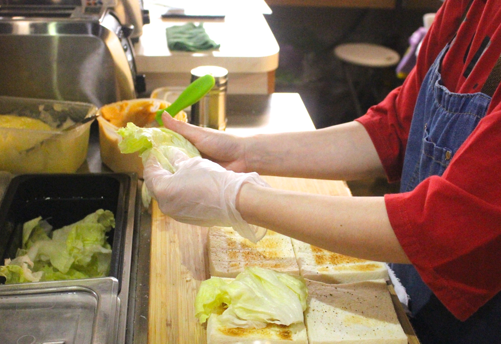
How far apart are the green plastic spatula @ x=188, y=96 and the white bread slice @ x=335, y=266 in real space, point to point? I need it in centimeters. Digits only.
32.5

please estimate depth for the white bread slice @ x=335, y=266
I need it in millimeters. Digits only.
947

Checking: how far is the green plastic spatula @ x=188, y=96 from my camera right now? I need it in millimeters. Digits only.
1009

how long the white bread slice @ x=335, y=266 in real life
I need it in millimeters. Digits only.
130

